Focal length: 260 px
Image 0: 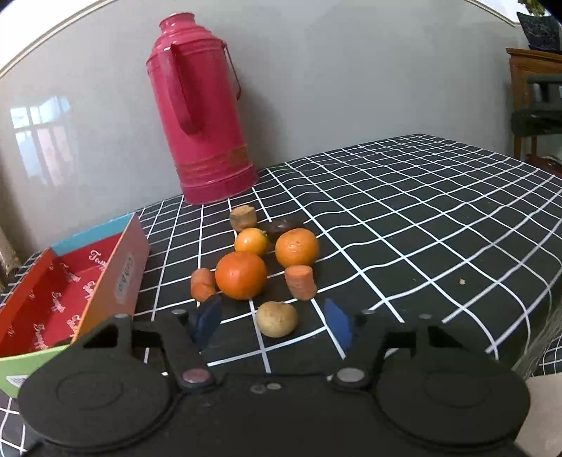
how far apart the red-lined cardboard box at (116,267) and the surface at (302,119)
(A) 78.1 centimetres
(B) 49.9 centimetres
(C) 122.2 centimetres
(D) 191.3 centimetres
B
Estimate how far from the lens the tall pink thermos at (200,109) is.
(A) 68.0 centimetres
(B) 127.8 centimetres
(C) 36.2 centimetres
C
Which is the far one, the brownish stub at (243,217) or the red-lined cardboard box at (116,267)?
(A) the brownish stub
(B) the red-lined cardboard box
A
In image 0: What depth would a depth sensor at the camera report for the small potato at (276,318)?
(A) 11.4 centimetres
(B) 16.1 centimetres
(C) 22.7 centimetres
B
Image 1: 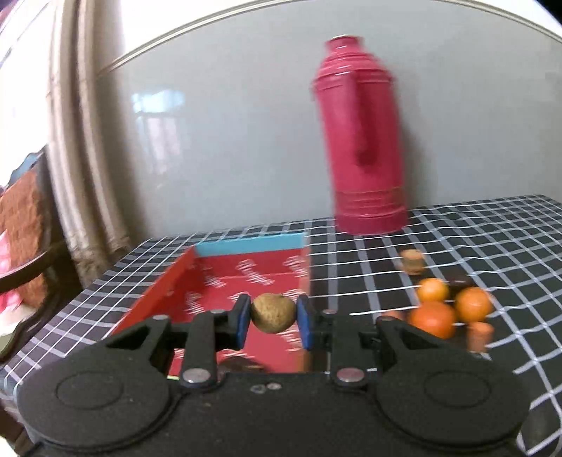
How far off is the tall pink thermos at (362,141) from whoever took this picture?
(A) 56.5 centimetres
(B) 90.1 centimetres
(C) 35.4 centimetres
C
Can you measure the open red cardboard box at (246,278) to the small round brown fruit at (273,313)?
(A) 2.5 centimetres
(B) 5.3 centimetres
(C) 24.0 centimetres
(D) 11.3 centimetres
C
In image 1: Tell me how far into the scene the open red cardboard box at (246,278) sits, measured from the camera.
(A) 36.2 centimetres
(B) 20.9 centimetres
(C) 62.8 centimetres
A
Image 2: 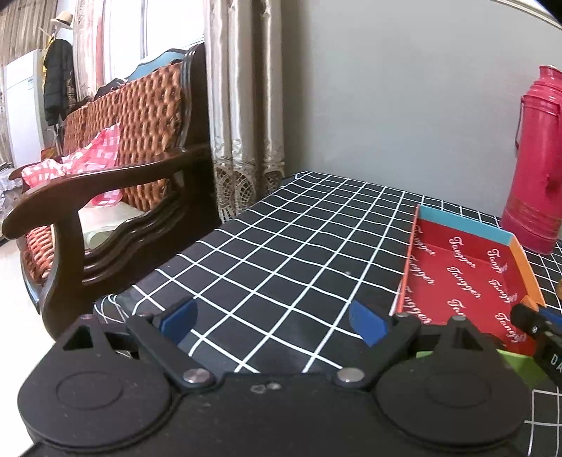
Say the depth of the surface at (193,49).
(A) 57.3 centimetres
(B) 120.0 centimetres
A
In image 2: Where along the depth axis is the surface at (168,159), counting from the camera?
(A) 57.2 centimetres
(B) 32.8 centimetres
A
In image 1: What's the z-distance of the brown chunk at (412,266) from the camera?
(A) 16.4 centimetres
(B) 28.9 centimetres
B
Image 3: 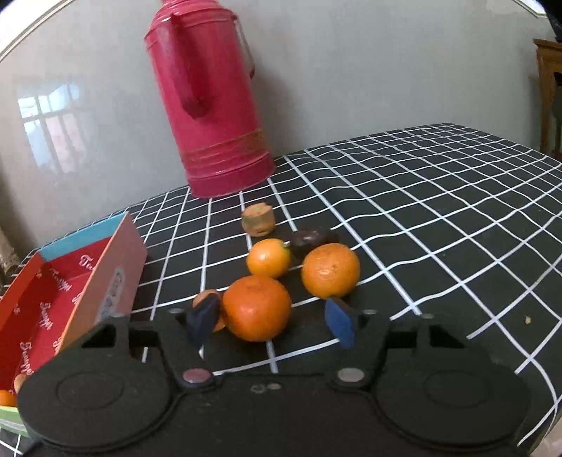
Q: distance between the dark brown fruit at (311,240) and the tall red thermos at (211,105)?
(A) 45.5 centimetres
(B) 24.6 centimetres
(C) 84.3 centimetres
B
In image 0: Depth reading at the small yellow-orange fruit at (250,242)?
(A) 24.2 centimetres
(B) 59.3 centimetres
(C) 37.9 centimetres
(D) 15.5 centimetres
A
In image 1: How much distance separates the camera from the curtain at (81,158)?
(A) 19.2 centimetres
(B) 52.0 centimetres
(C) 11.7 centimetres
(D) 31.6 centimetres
B
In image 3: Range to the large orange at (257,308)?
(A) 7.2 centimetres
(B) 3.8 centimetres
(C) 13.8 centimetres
C
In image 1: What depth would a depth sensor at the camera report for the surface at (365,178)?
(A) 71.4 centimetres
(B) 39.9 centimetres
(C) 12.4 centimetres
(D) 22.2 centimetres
B
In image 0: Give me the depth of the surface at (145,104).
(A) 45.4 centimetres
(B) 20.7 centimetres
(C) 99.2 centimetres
A
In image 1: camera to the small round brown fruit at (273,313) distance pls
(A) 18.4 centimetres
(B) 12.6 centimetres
B
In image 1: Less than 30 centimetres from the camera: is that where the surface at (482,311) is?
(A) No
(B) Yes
B
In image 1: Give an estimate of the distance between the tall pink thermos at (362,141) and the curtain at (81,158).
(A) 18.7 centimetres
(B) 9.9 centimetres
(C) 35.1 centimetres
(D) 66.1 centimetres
D
